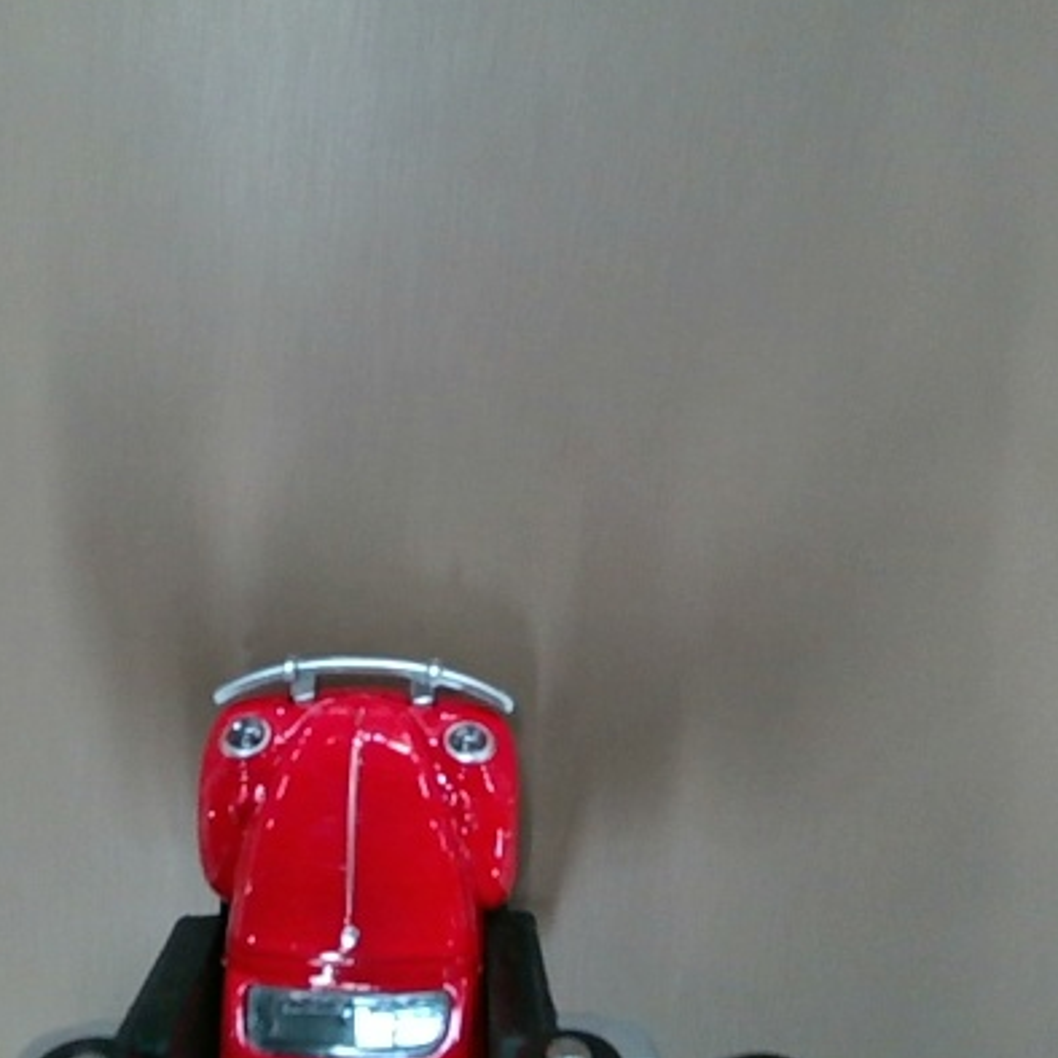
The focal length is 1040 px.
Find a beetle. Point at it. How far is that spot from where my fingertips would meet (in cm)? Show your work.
Where the fingertips would meet: pixel (356, 971), depth: about 16.4 cm
Beetle: pixel (363, 793), depth: about 13.6 cm
Ahead = object depth - fingertip depth = 13.6 - 16.4 = -2.8 cm
Right of the fingertips: about 0.3 cm
Down from the fingertips: about -3.4 cm
Distance = sqrt(ahead^2 + right^2 + down^2) = sqrt((-2.8)^2 + 0.3^2 + (-3.4)^2) = 4.4 cm
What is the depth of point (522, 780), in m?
0.161
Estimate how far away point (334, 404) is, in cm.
15.2
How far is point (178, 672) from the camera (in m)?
0.160
